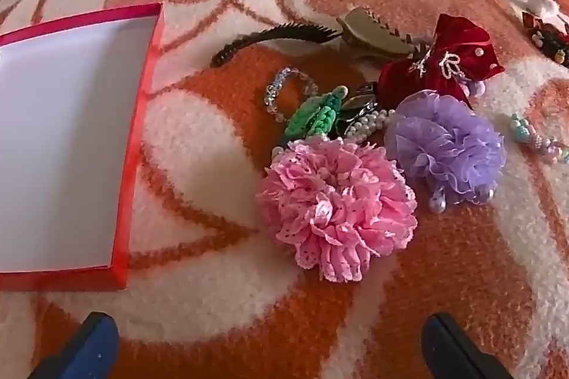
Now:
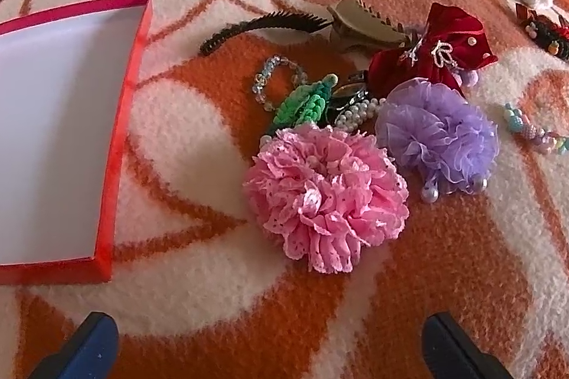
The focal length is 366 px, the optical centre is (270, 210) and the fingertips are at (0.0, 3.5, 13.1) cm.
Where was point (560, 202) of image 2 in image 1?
[565, 211]
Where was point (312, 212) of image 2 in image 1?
[324, 222]
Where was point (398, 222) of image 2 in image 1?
[406, 233]
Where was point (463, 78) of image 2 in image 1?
[470, 89]
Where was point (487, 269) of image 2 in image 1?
[493, 278]
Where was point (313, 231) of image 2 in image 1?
[324, 241]
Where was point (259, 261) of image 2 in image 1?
[271, 270]
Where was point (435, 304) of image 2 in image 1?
[442, 312]
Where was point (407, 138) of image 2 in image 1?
[416, 150]
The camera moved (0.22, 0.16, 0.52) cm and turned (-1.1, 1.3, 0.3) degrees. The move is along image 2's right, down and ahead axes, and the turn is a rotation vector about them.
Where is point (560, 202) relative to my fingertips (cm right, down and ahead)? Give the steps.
Same point in image 1: (565, 211)
Lens distortion: too large to triangulate
Estimated depth ~ 18.9 cm
Right of the camera ~ 19.6 cm
Down from the camera ~ -0.5 cm
From the fingertips = (right, down, depth) - fingertips = (19.6, -0.5, 18.9) - (0.0, 3.5, 13.1) = (19.6, -4.0, 5.8) cm
Between the fingers? no
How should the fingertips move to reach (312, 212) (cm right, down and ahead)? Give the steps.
Same point in image 1: (324, 222)
Lens distortion: small
Without the rotation = (324, 222) rotated by (1.1, -1.3, -0.3) degrees = (316, 215)
Disparity in x = 316 - 312 = 4 px, too small to triangulate
Estimated depth ~ 17.2 cm
Right of the camera = (x - centre x) * depth / focal length = (312 - 270) * 17.2 / 366 = 2.0 cm
Down from the camera = (y - centre y) * depth / focal length = (212 - 210) * 17.2 / 366 = 0.1 cm
From the fingertips = (right, down, depth) - fingertips = (2.0, 0.1, 17.2) - (0.0, 3.5, 13.1) = (2.0, -3.4, 4.1) cm
Between the fingers? no
